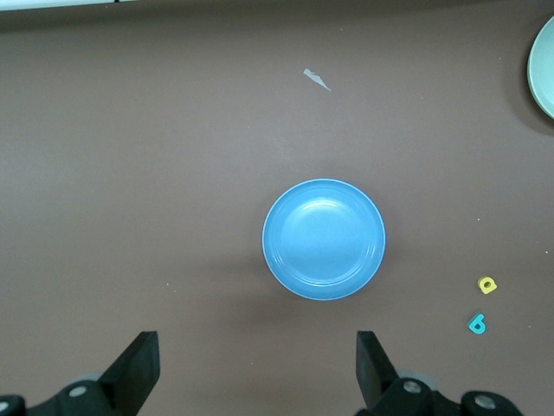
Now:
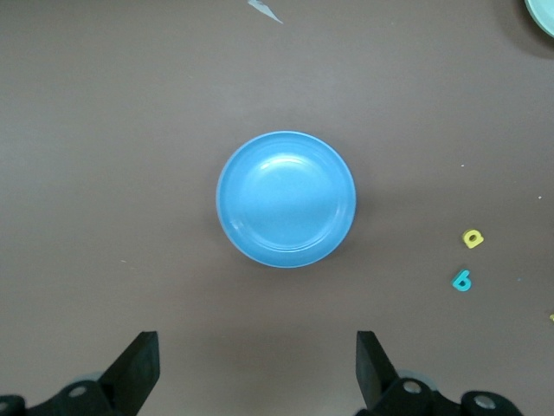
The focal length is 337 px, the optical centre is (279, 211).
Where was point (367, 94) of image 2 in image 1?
[398, 153]
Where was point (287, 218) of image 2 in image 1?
[322, 255]
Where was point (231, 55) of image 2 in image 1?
[285, 113]
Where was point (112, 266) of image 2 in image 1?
[157, 288]
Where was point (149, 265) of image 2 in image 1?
[191, 289]
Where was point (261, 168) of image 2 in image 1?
[303, 209]
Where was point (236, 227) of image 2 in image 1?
[276, 260]
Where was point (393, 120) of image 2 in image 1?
[419, 177]
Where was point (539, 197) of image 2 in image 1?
[546, 252]
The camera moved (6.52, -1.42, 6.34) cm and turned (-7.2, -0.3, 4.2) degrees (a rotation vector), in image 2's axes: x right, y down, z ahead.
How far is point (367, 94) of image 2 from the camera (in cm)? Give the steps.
Same point in image 1: (398, 153)
Lens distortion: small
Corrected for the turn = (398, 153) rotated by (7.2, 0.3, -4.2) degrees = (398, 99)
Disparity in x = 398 - 367 = 31 px
Pixels from centre = 398 - 279 = 119 px
Depth = (focal length * move right - pixels from centre * move ahead) / disparity = (337 * 6.52 - 119 * 6.34) / 31 = (2197.24 - 754.46) / 31 = 1442.78 / 31 = 46.5 cm
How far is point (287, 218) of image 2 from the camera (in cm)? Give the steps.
Same point in image 1: (322, 255)
Lens distortion: small
Corrected for the turn = (322, 255) rotated by (7.2, 0.3, -4.2) degrees = (325, 209)
Disparity in x = 325 - 287 = 38 px
Pixels from centre = 325 - 279 = 46 px
Depth = (focal length * move right - pixels from centre * move ahead) / disparity = (337 * 6.52 - 46 * 6.34) / 38 = (2197.24 - 291.64) / 38 = 1905.6 / 38 = 50.1 cm
